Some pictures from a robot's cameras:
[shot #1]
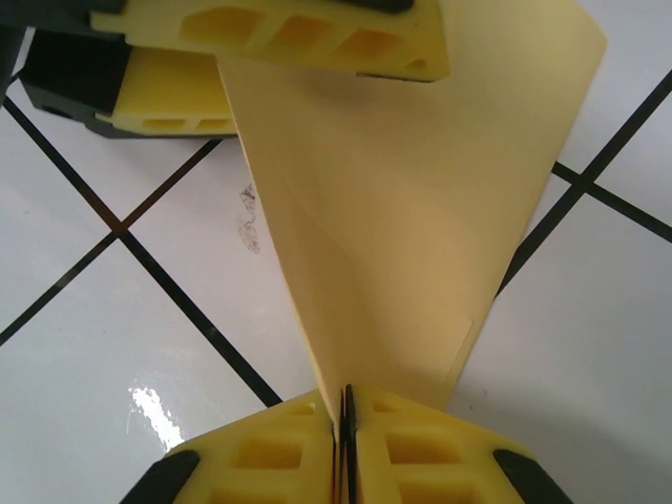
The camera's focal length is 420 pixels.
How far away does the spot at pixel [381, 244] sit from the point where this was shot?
~113 millimeters
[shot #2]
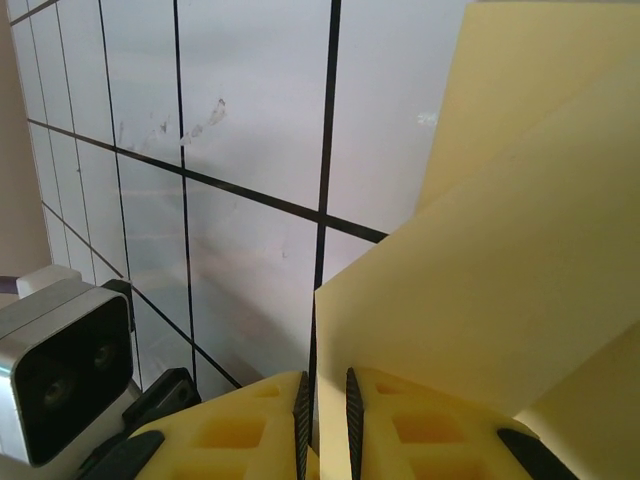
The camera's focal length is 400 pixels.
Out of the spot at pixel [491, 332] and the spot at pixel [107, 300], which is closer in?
The spot at pixel [491, 332]
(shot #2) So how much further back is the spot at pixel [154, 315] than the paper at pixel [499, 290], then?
~198 millimeters
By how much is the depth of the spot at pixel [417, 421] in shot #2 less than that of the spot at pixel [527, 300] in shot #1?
36 millimeters
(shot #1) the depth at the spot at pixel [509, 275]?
~109 millimeters
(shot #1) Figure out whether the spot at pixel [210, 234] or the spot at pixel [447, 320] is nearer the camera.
The spot at pixel [447, 320]
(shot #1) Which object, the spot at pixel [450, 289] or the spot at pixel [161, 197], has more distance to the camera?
The spot at pixel [161, 197]
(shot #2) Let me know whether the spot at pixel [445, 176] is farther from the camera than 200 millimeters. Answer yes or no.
No
